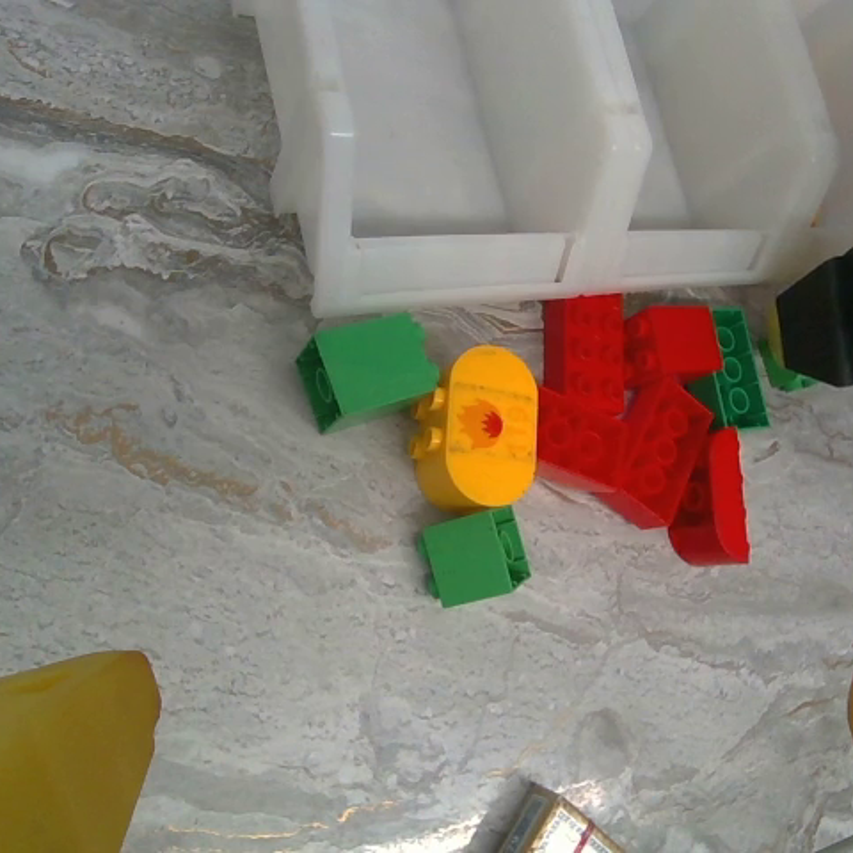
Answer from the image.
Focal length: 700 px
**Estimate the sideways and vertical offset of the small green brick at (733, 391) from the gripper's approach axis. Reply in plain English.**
To center the small green brick at (733, 391) on the tool axis, the gripper moves 11.3 centimeters right and 5.8 centimeters down.

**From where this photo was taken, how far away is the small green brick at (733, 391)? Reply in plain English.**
The estimated depth of the small green brick at (733, 391) from the camera is 33.6 centimeters.

